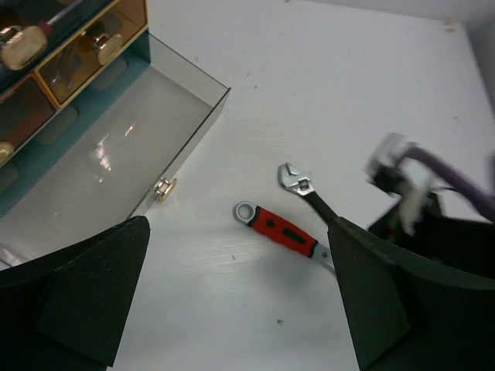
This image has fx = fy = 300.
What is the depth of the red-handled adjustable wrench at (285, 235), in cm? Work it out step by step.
True size ≈ 3.3 cm
Edges: (281, 244), (292, 224)
Size in the image = sqrt((292 - 281)^2 + (244 - 224)^2) = 23 px
Distance = focal length * true size / size in the image = 300 * 3.3 / 23 = 43.0 cm
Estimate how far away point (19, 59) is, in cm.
24.1
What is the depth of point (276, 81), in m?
0.54
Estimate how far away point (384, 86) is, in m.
0.60
